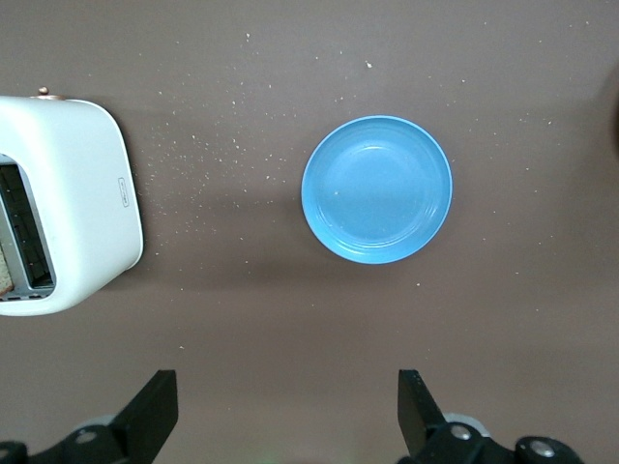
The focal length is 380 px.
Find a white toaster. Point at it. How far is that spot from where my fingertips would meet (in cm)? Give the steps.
Where the fingertips would meet: pixel (289, 377), depth ≈ 16.4 cm
White toaster: pixel (70, 215), depth ≈ 37.4 cm
Forward = object depth - fingertip depth = 37.4 - 16.4 = 21.0 cm
Right of the fingertips ≈ -23.4 cm
Down from the fingertips ≈ -8.3 cm
Distance = √(forward² + right² + down²) = √(21.0² + (-23.4)² + (-8.3)²) = 32.5 cm
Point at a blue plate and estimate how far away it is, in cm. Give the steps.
Position in the image: (377, 178)
Edges: (302, 189), (452, 189)
Apparent span = 452 - 302 = 150 px
Physical span ≈ 19.8 cm
Depth = focal length × physical span / apparent span = 380 × 19.8 / 150 = 50.2 cm
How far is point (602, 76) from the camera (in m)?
0.473
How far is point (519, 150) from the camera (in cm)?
50.0
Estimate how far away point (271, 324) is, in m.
0.578
